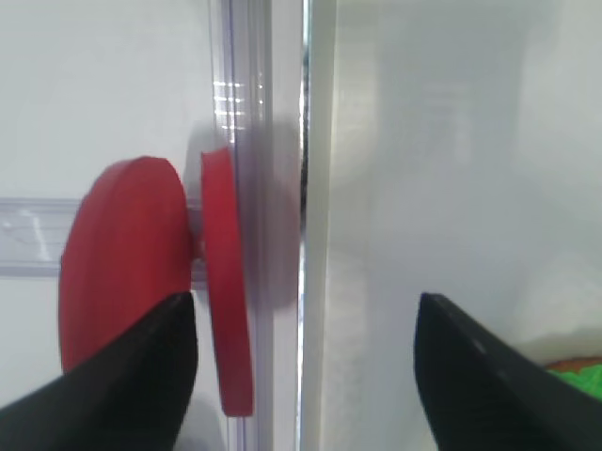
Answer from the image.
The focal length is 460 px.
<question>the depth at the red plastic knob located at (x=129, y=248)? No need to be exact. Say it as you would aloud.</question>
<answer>thirteen centimetres</answer>
